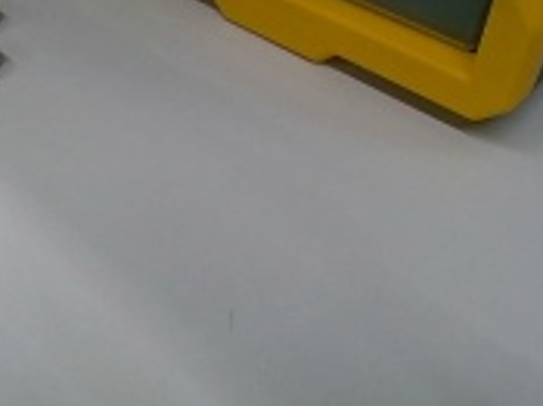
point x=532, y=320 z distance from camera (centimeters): 19.3
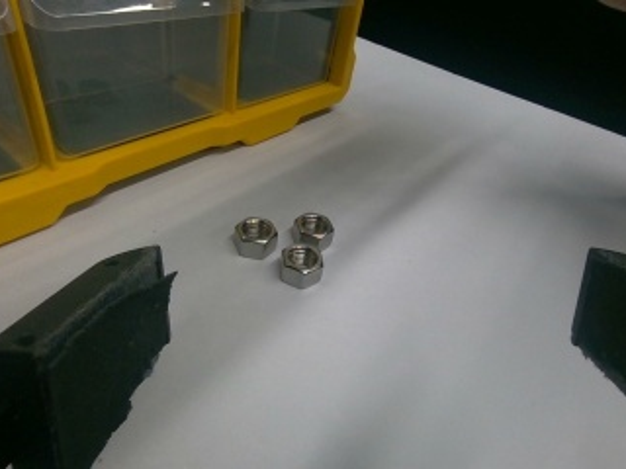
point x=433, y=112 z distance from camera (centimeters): 43.5
